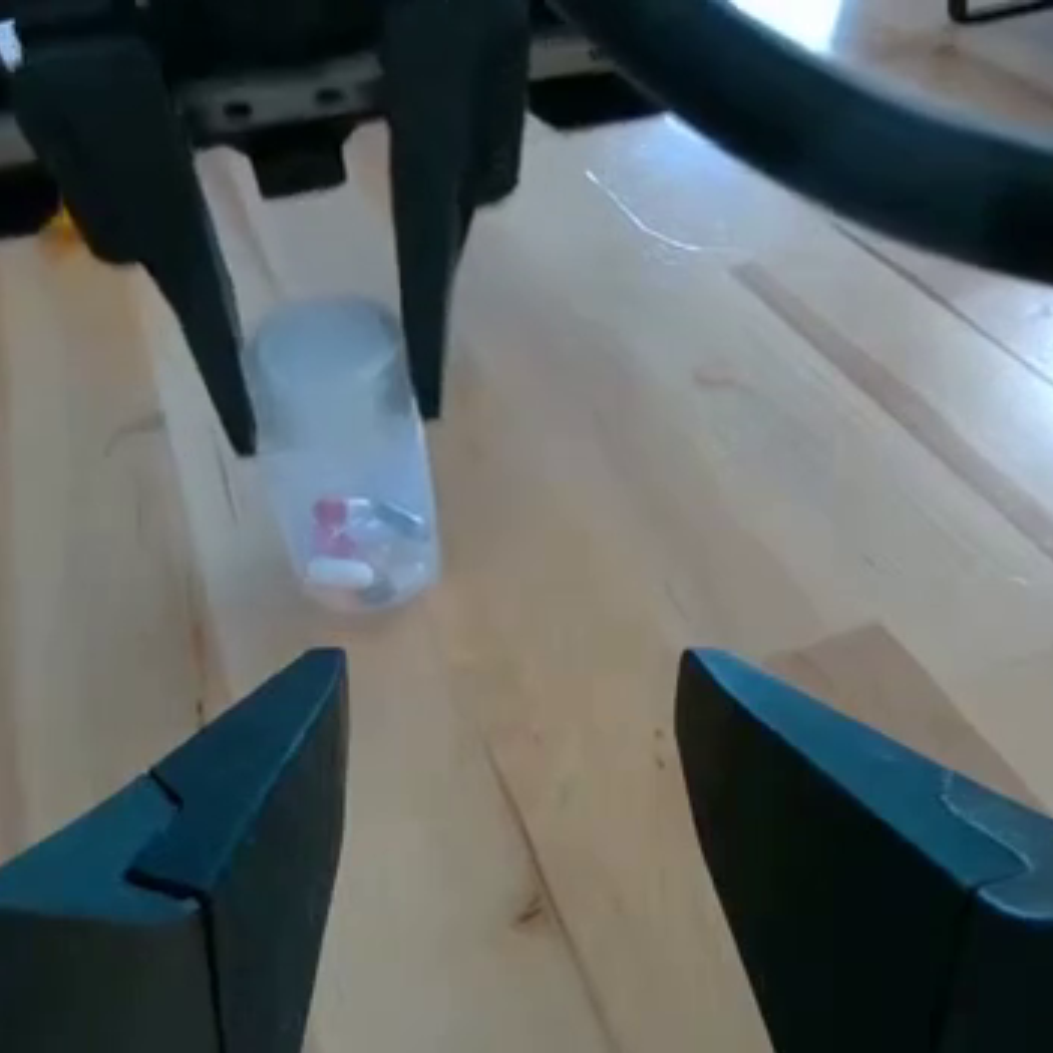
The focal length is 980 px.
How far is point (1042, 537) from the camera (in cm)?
22.8
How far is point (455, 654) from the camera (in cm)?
21.8
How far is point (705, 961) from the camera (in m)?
0.169
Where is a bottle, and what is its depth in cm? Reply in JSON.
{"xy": [338, 452], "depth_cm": 19.1}
